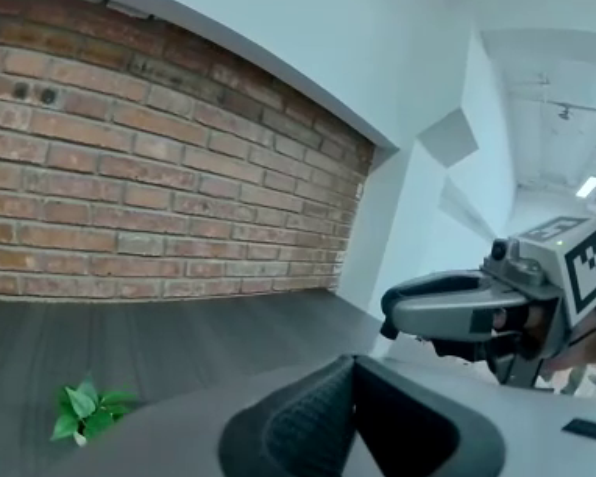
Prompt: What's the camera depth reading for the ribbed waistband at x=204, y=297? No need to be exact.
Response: no ribbed waistband in view

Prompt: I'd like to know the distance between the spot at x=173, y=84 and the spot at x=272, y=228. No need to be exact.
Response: 49 cm

